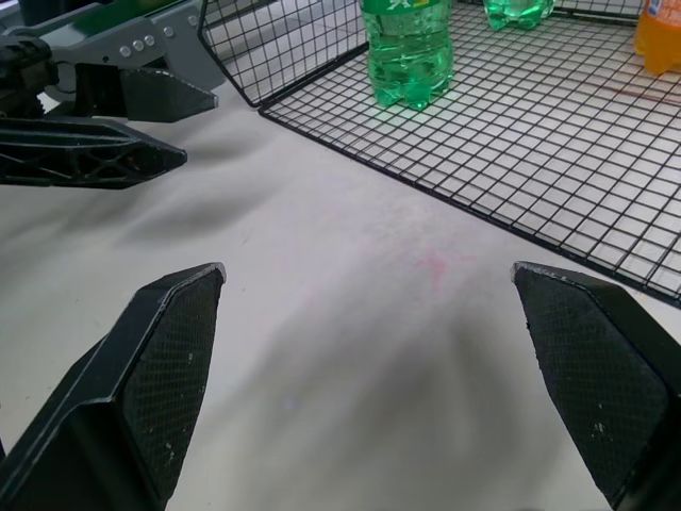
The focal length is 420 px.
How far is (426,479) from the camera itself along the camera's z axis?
138mm

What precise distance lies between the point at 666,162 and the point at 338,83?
0.239m

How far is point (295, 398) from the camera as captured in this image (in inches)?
6.50

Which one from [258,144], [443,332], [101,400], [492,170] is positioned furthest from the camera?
[258,144]

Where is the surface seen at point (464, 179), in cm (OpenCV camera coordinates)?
(7.5, -4.3, 24.1)

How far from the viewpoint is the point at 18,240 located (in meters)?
0.271

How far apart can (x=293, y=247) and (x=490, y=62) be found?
0.230 m

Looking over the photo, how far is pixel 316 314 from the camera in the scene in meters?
0.193

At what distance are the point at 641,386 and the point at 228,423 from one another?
0.461ft

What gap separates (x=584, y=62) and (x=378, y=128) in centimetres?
16.0

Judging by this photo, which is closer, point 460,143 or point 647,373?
point 647,373

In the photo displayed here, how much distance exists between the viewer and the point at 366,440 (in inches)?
5.90

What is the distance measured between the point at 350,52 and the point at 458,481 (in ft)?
1.189

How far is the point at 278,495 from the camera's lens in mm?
142

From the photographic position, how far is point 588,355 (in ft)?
0.243

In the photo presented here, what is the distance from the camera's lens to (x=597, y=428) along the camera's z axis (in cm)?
7.2

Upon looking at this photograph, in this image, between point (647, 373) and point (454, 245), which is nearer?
point (647, 373)

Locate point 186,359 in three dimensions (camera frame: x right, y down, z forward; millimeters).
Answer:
(-28, 20, 78)

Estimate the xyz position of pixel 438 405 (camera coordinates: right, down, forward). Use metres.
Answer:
(0.039, 0.056, 0.155)

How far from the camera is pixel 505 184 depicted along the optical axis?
231 millimetres

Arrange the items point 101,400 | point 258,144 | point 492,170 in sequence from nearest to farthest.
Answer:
point 101,400
point 492,170
point 258,144

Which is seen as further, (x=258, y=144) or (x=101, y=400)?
(x=258, y=144)

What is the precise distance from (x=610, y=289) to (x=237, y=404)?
5.46 inches
